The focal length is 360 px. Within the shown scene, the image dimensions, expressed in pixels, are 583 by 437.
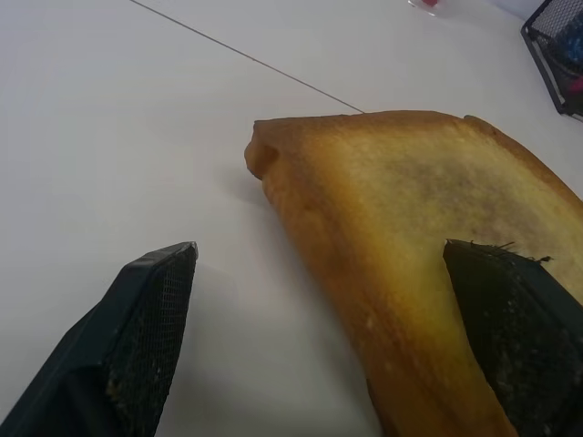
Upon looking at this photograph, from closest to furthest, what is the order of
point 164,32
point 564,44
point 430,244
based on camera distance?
point 430,244, point 164,32, point 564,44

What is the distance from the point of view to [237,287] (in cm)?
12.0

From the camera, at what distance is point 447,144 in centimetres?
15.0

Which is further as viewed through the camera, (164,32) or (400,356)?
(164,32)

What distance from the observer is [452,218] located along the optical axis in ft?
0.39

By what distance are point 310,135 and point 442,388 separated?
0.08m

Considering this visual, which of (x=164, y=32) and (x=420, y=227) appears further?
(x=164, y=32)

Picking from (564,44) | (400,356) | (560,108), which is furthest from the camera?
(564,44)

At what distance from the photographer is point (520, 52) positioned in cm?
43.6

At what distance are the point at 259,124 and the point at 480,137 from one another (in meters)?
0.11

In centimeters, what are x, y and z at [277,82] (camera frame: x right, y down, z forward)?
(-0.7, -8.4, 21.2)

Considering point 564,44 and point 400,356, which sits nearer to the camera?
point 400,356

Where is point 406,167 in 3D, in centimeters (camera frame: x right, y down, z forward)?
(4.2, -2.0, 12.8)

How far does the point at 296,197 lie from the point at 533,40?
19.76 inches

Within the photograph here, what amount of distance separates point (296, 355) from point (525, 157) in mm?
142

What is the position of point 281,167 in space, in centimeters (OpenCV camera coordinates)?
(-0.2, -1.7, 11.1)

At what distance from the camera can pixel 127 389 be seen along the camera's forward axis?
6.2 centimetres

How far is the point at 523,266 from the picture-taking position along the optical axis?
0.242ft

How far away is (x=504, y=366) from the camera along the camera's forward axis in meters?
0.07

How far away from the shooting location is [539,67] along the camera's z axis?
409 mm

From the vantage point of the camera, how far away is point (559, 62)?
0.39m

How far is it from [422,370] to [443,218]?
0.177 ft

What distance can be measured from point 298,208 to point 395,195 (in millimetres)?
33
